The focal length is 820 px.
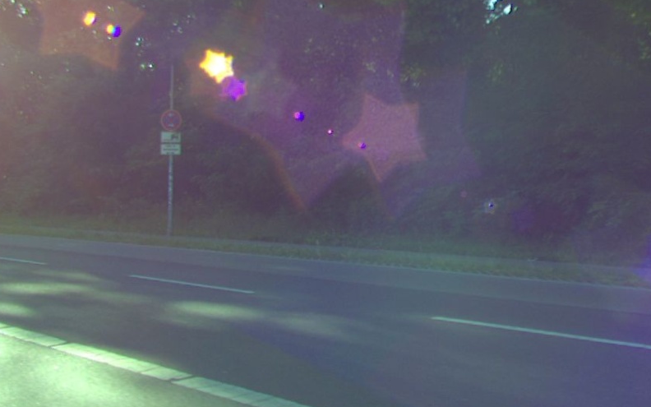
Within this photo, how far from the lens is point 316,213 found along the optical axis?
2420 cm

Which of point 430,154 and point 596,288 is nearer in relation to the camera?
point 596,288

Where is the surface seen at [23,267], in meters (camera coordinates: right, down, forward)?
(-5.19, 1.07, 15.09)

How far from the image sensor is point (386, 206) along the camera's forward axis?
70.0 ft

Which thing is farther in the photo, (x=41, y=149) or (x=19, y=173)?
(x=19, y=173)

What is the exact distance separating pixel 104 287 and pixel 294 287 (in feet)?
8.76

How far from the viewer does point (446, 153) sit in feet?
67.0

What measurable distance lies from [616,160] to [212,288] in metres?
9.03

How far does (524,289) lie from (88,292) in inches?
231

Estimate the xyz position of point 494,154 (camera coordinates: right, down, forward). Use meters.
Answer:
(3.93, -1.09, 18.66)

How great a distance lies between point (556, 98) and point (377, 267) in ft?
34.0

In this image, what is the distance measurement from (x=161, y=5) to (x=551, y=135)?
38.4ft

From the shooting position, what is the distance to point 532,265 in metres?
14.1

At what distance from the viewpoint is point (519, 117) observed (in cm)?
2302

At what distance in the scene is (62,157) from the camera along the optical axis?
107 ft

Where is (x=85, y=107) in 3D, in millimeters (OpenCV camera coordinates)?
(-9005, -3590, 32379)

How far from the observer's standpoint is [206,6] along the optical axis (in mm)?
23592

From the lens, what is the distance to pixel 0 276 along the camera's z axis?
1392 centimetres

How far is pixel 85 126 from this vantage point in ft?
110

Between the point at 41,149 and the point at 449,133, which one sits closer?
the point at 449,133

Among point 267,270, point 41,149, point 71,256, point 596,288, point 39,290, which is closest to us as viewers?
point 596,288

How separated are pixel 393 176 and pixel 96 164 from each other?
1594 centimetres

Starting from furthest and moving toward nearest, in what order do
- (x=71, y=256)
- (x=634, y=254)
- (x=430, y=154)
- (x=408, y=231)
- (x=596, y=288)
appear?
(x=408, y=231)
(x=430, y=154)
(x=71, y=256)
(x=634, y=254)
(x=596, y=288)
